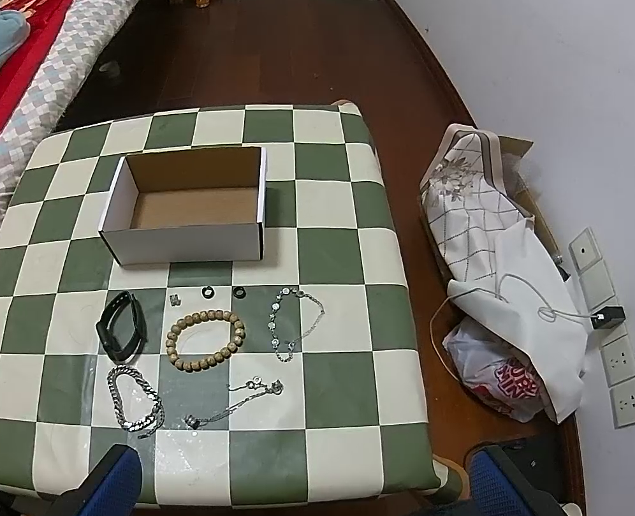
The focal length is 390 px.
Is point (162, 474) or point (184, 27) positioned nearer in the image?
point (162, 474)

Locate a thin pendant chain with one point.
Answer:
(238, 400)

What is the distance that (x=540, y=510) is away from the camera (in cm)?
6.4

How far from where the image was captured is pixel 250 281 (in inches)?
17.52

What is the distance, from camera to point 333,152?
0.57 m

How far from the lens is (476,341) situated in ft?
2.62

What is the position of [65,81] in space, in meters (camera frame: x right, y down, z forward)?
(-0.557, -0.439, 0.703)

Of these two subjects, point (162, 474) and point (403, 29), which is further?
point (403, 29)

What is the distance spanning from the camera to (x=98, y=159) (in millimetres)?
539

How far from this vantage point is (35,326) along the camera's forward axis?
15.23 inches

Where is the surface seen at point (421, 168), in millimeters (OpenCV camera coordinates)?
(338, -306, 1251)

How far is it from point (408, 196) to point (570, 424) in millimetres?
788

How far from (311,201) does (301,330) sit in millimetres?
181

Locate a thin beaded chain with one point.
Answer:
(295,320)

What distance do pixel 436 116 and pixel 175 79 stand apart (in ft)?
3.40

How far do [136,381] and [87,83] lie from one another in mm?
1613

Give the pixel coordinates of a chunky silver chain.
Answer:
(135, 397)

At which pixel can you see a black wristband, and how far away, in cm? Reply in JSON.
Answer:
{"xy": [122, 326], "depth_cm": 40.0}

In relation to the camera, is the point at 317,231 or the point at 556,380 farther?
the point at 556,380

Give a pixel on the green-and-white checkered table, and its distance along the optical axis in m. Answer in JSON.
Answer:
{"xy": [346, 387], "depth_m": 0.389}

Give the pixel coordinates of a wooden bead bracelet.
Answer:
(206, 342)

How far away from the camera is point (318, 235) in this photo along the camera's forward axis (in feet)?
1.60

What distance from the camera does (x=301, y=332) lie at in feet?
1.37
